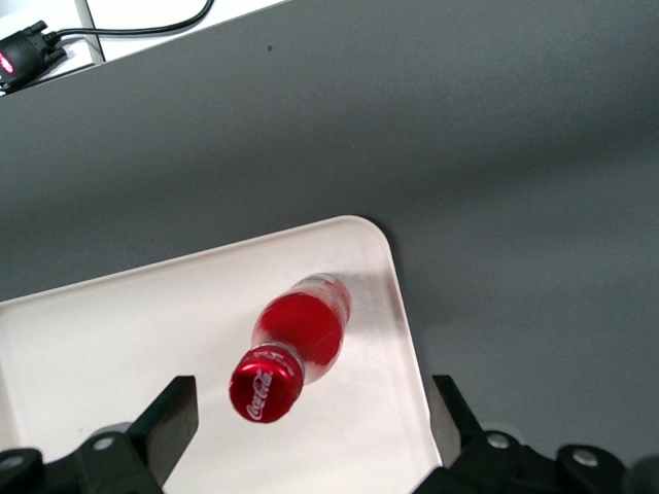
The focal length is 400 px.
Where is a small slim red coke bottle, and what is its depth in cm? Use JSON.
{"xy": [299, 329], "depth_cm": 20.4}
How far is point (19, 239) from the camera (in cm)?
35.1
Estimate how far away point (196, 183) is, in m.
0.340
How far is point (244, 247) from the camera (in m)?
0.339
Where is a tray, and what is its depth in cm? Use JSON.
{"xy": [90, 349], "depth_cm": 34.9}
